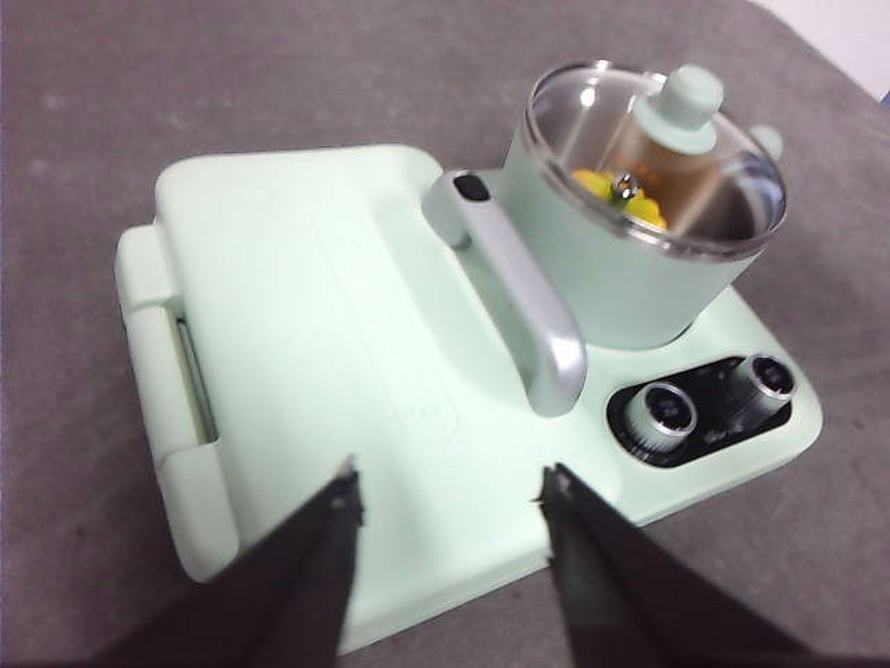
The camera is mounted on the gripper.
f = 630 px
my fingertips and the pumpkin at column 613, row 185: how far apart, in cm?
About 28.2 cm.
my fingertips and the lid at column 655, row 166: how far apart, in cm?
About 29.0 cm.
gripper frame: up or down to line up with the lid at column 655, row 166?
Up.
